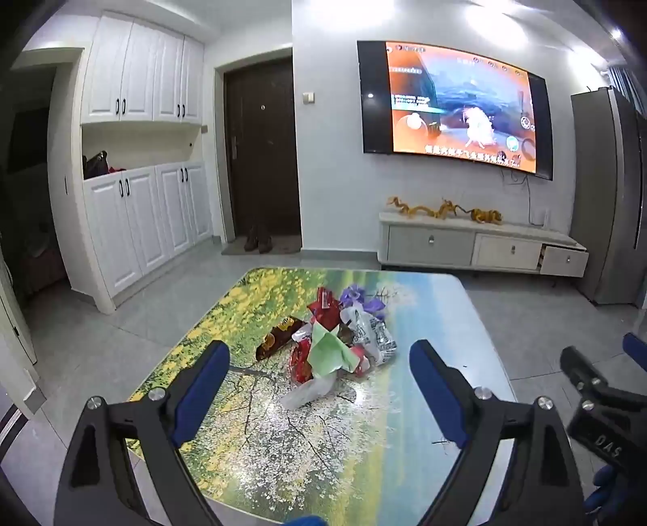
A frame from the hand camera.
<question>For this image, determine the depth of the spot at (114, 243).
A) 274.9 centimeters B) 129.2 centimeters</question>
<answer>B) 129.2 centimeters</answer>
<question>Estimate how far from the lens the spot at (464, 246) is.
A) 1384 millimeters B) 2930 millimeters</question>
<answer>A) 1384 millimeters</answer>
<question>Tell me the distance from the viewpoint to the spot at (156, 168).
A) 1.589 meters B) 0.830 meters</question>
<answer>A) 1.589 meters</answer>
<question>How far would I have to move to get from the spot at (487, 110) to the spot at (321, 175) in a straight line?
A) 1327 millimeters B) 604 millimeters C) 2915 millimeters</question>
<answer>A) 1327 millimeters</answer>
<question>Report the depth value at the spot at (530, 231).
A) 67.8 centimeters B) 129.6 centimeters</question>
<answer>B) 129.6 centimeters</answer>
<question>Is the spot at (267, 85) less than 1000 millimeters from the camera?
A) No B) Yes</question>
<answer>A) No</answer>
